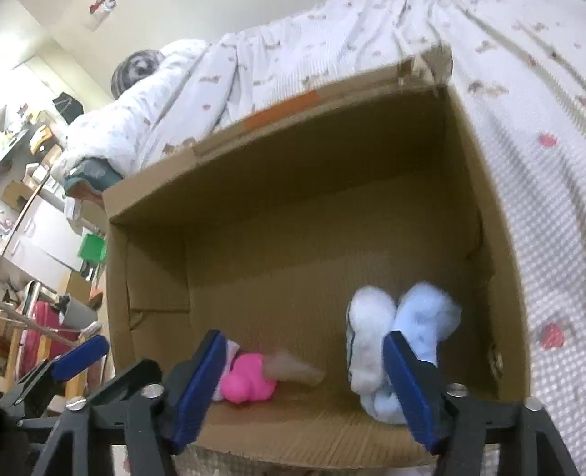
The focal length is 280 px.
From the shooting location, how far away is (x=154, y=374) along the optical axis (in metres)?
0.12

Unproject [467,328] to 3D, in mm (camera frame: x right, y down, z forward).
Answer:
(125, 62, 164)

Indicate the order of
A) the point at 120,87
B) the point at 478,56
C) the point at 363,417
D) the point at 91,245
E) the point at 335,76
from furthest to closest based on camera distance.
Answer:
the point at 91,245, the point at 120,87, the point at 335,76, the point at 478,56, the point at 363,417

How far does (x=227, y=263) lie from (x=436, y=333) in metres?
0.20

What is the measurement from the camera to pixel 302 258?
24.1cm

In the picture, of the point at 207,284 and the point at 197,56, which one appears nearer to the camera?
the point at 207,284

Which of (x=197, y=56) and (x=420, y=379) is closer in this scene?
(x=420, y=379)

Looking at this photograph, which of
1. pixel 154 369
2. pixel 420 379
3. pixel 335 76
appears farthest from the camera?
pixel 335 76

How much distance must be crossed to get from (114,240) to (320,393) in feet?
0.74

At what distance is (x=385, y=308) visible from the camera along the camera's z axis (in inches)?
5.77

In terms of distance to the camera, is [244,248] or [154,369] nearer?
[154,369]

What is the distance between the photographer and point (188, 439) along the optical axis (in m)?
0.07

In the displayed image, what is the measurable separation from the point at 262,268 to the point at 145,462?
21.2cm

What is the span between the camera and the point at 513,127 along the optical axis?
0.22 m

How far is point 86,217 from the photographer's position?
0.79 metres

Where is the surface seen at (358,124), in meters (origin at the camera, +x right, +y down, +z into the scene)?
(0.037, -0.067, 0.150)

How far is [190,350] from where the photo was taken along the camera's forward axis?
10.57 inches

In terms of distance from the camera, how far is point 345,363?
20.0 cm

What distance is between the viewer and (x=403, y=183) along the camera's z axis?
0.701 ft

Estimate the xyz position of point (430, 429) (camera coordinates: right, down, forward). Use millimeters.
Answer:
(37, 51, 56)

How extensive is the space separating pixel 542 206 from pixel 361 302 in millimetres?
194

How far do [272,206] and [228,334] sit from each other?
0.426 ft

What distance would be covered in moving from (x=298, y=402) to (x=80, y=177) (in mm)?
572
